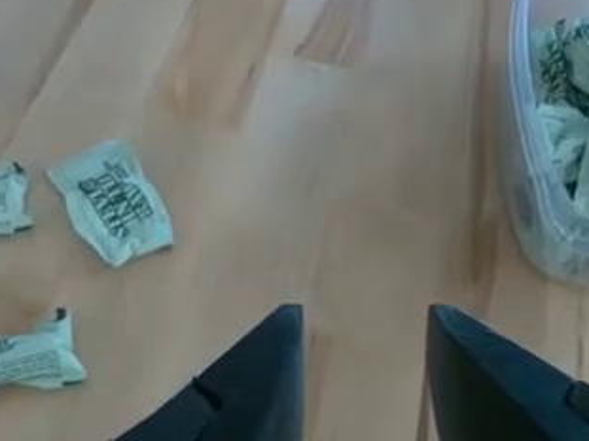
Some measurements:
Input: I need to know which is nearer the camera, pixel (x=349, y=88) or pixel (x=472, y=405).
Output: pixel (x=472, y=405)
Input: which one is more distant pixel (x=12, y=360) or pixel (x=527, y=284)
Output: pixel (x=527, y=284)
Input: Depth estimate for pixel (x=400, y=203), please. Report lengths in centimetres.
Output: 24.5
Input: What's the depth of pixel (x=516, y=224) in this frame (centimetres)?
Output: 23.6
Input: How far back from the lens is pixel (x=93, y=229) (centimetres)?
Output: 22.4
Input: dist pixel (x=472, y=405) to pixel (x=349, y=88) (centimetres)?
Output: 21.4
